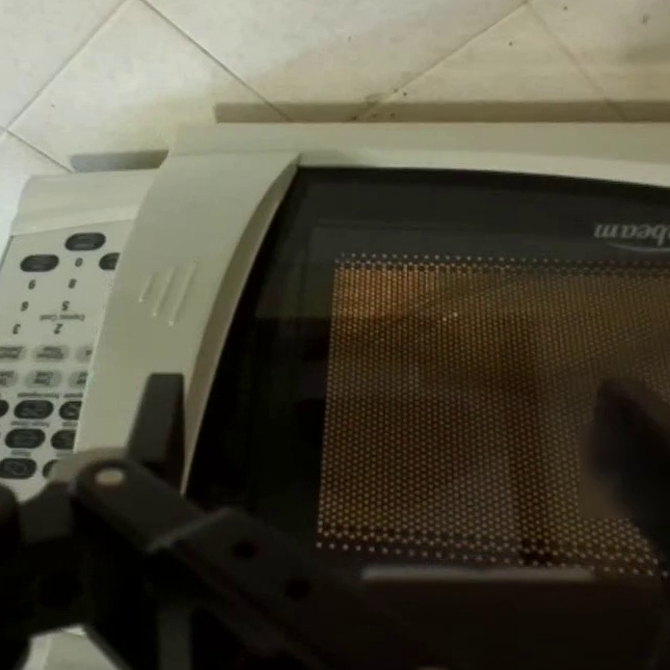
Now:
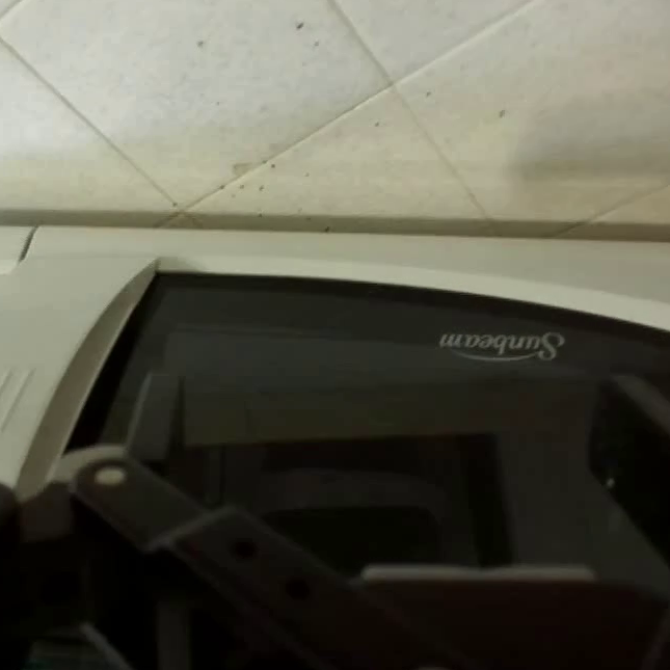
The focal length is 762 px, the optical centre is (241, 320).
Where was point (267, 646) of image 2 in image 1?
on the gripper
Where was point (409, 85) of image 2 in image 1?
[545, 1]
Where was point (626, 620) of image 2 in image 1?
on the gripper
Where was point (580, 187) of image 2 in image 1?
out of view
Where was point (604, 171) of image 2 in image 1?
out of view
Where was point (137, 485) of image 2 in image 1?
on the gripper
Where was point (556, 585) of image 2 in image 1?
on the gripper
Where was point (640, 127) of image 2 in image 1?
out of view
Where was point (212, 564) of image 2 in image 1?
on the gripper
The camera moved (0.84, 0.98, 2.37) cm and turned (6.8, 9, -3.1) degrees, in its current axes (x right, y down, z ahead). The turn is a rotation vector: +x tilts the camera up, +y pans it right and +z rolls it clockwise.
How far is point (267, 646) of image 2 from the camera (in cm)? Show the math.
Same point in image 1: it moves with the camera, so can't triangulate
Estimated depth ~ 7.9 cm
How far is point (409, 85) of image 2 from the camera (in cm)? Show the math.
Same point in image 1: (545, 1)
Lens distortion: small
Corrected for the turn = (545, 1) rotated by (-6.8, -9, 3.1) degrees = (417, 127)
Shift in y = 127 - 85 = 42 px
Pixels from centre = 127 - 320 = -193 px
Depth = (focal length * move down - pixels from centre * move ahead) / shift = (762 * 0.98 - (-193) * 2.37) / 42 = (746.76 - (-457.41)) / 42 = 1204.17 / 42 = 28.7 cm
